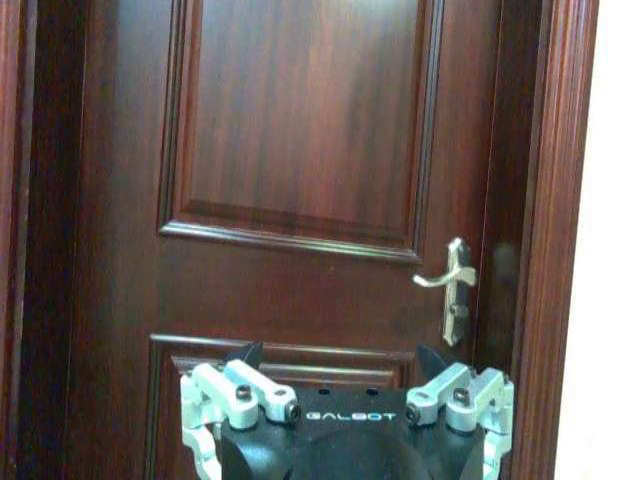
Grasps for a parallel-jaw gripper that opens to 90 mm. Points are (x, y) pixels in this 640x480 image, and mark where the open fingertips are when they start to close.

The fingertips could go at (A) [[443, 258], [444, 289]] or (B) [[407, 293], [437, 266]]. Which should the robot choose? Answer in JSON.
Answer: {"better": "A", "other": "slips"}

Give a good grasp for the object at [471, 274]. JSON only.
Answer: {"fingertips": [[436, 263], [436, 290]]}

